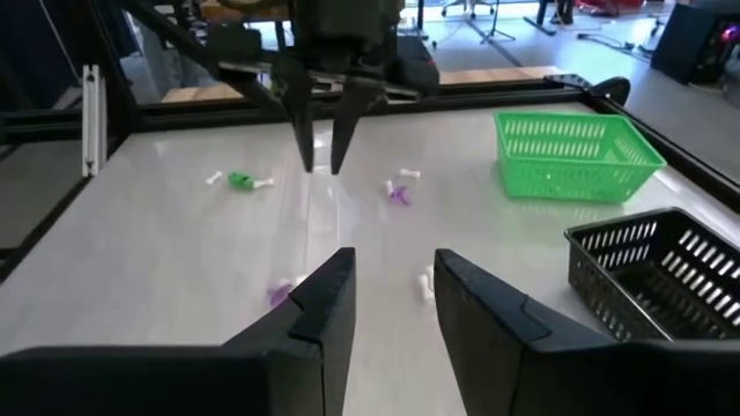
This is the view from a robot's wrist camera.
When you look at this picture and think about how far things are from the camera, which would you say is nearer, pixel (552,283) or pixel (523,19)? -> pixel (552,283)
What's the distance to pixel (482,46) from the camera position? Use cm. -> 350.2
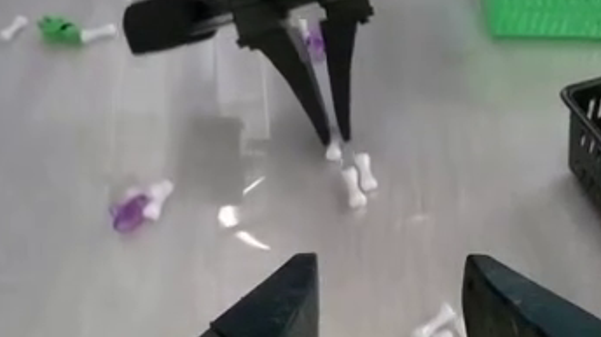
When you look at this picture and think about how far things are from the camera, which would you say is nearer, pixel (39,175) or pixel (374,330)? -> pixel (374,330)
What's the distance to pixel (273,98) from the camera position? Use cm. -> 36.9
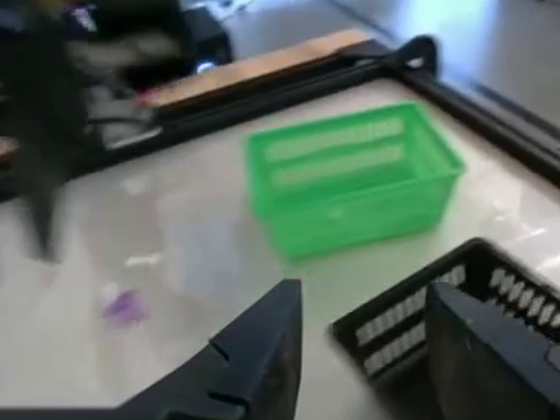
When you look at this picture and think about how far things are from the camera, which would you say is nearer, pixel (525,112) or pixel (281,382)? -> pixel (281,382)
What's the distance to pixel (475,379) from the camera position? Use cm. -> 7.7
